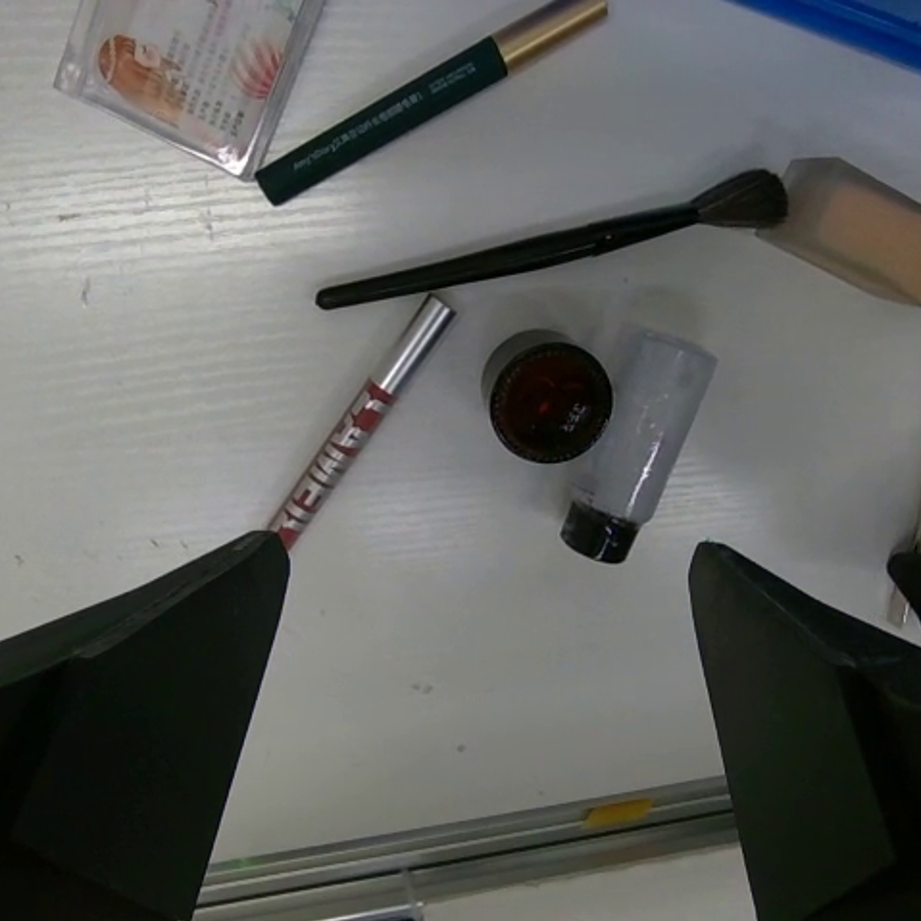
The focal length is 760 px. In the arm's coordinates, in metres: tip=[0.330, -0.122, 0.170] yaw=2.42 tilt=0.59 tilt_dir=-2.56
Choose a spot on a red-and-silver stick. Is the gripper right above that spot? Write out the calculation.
Red-and-silver stick: at (433, 318)
Spot straight below the gripper: (431, 389)
Gap right in the picture: about 0.001 m
Gap up in the picture: about 0.029 m
Picture right, in the arm's axes = (cos(yaw), sin(yaw)) = (cos(2.42), sin(2.42)) = (-0.751, 0.661)
Picture up, in the arm's axes = (-sin(yaw), cos(yaw)) = (-0.661, -0.751)
Move = gap right * picture right + gap up * picture up = 0.001 * (-0.751, 0.661) + 0.029 * (-0.661, -0.751) = (-0.020, -0.021) m
Goal = tip + move = (0.330, -0.122) + (-0.020, -0.021) = (0.310, -0.143) m
Distance to move = sqrt((-0.020)^2 + (-0.021)^2) = 0.029 m
Lined up (within 0.02 m)? 0.029 >= 0.02, so no
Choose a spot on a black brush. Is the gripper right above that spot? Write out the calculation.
Black brush: at (750, 200)
Spot straight below the gripper: (431, 389)
Gap right in the picture: about 0.116 m
Gap up in the picture: about 0.070 m
Picture right, in the arm's axes = (cos(yaw), sin(yaw)) = (cos(2.42), sin(2.42)) = (-0.751, 0.661)
Picture up, in the arm's axes = (-sin(yaw), cos(yaw)) = (-0.661, -0.751)
Move = gap right * picture right + gap up * picture up = 0.116 * (-0.751, 0.661) + 0.070 * (-0.661, -0.751) = (-0.133, 0.024) m
Goal = tip + move = (0.330, -0.122) + (-0.133, 0.024) = (0.197, -0.098) m
Distance to move = sqrt((-0.133)^2 + 0.024^2) = 0.135 m
Lined up (within 0.02 m)? 0.135 >= 0.02, so no
